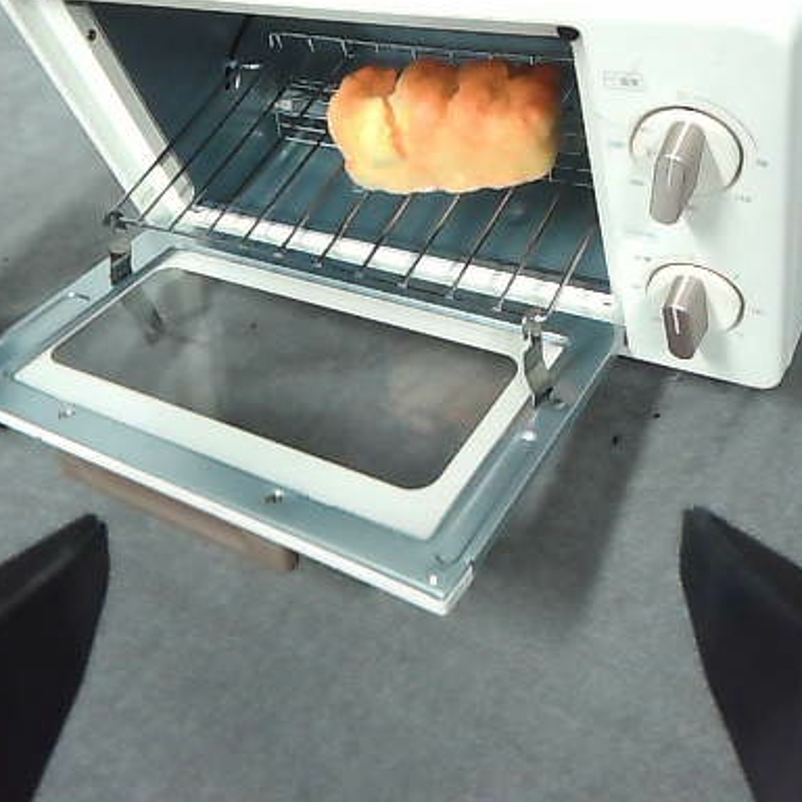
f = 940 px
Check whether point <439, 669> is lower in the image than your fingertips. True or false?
true
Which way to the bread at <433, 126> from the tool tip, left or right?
right
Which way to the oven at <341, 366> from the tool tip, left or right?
left
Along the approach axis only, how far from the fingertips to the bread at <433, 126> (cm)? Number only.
30.7
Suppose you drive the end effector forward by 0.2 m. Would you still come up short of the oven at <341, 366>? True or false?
true
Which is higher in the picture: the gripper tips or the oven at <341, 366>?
the oven at <341, 366>
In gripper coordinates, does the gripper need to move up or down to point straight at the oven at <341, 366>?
down
